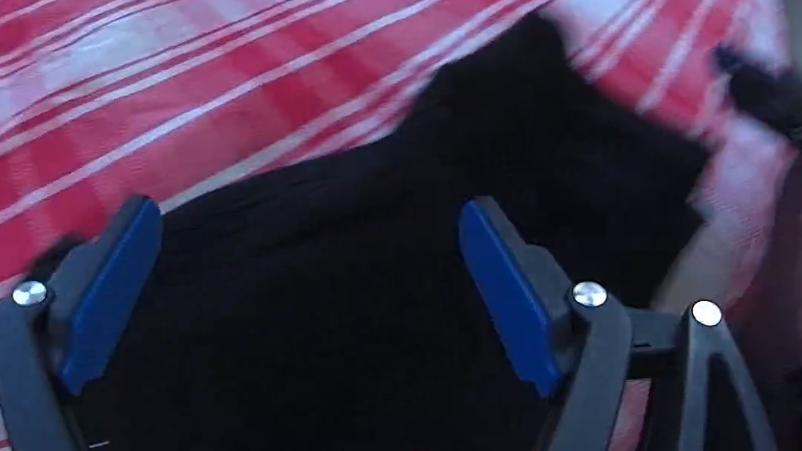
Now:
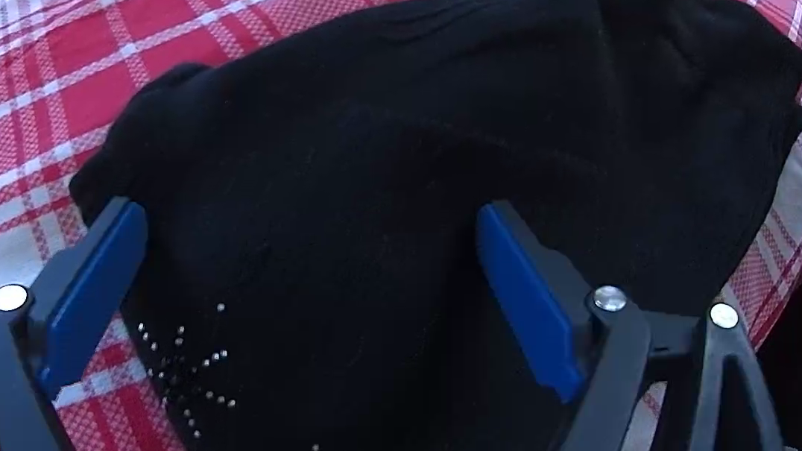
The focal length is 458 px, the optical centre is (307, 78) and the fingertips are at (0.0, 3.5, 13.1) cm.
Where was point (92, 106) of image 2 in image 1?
[8, 253]
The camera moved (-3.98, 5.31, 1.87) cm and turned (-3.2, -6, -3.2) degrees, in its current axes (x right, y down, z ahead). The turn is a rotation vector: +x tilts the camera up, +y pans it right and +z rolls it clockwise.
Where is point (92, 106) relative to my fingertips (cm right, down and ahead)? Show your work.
Match in image 1: (8, 253)
Lens distortion: too large to triangulate
Depth ≈ 17.0 cm
Right of the camera ≈ -8.7 cm
Down from the camera ≈ 1.2 cm
From the fingertips = (right, down, depth) - fingertips = (-8.7, 1.2, 17.0) - (0.0, 3.5, 13.1) = (-8.7, -2.3, 3.9) cm
Between the fingers? no
